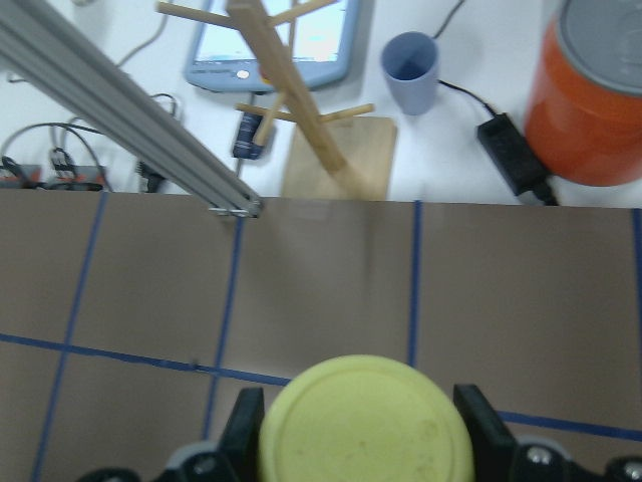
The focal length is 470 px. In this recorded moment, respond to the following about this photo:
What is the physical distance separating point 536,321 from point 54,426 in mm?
637

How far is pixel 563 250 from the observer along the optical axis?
520mm

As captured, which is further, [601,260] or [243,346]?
[243,346]

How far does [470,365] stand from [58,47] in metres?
0.482

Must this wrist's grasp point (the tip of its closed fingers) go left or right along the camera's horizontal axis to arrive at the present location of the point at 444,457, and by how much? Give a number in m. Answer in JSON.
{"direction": "right", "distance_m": 0.018}

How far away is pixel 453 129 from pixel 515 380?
14.06 inches

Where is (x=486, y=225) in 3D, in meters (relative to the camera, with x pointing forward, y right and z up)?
(0.551, 0.192, 0.019)

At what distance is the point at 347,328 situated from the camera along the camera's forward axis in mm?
564

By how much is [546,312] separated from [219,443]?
47.4 centimetres

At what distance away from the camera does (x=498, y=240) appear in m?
0.542

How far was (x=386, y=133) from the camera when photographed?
0.695 m

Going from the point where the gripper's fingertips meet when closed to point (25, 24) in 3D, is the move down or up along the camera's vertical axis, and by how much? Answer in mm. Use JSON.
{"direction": "up", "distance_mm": 200}

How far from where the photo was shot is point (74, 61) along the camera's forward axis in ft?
1.118

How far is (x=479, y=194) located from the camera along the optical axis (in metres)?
0.638

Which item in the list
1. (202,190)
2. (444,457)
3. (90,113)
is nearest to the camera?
(444,457)

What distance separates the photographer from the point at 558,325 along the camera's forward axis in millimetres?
502

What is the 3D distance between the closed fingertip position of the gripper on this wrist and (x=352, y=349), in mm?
402

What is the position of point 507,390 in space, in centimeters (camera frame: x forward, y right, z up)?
(49.9, 19.7, -15.9)

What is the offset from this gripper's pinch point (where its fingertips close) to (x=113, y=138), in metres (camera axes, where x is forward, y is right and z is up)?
(0.274, -0.207, 0.154)

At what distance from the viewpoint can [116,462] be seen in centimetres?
59.8

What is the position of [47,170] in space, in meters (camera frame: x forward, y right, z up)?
(0.871, -0.516, 0.133)

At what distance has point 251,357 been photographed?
0.588m

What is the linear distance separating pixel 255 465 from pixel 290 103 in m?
0.454

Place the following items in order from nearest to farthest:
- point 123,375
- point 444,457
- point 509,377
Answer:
point 444,457
point 509,377
point 123,375

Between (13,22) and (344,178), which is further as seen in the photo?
(344,178)

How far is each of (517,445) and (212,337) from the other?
0.537 meters

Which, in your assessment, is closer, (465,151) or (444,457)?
(444,457)
